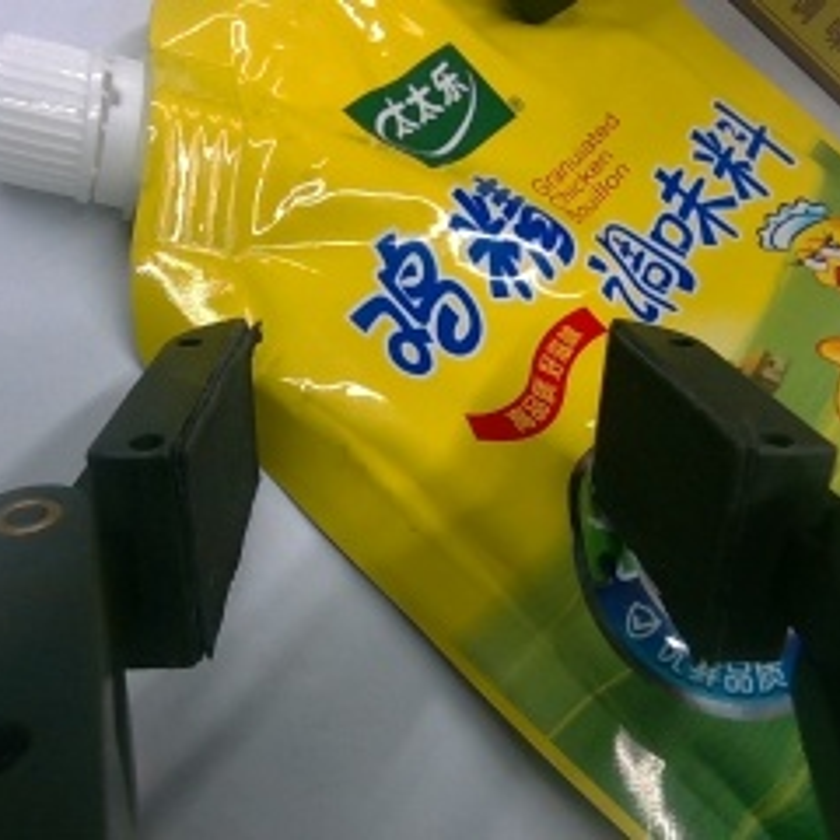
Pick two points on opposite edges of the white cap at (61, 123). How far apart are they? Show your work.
Physical size ≈ 1.9 cm
Endpoints: (47, 190), (77, 50)
Size in pixels = √((77 − 47)² + (190 − 50)²) = 143 px
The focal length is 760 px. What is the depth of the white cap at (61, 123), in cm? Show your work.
Depth = focal length × physical size / size in pixels = 760 × 1.9 / 143 = 10.1 cm
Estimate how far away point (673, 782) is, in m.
0.10
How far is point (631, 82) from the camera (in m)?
0.16
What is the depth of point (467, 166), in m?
0.12
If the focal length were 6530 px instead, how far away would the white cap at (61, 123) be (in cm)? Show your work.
Depth = focal length × physical size / size in pixels = 6530 × 1.9 / 143 = 86.8 cm
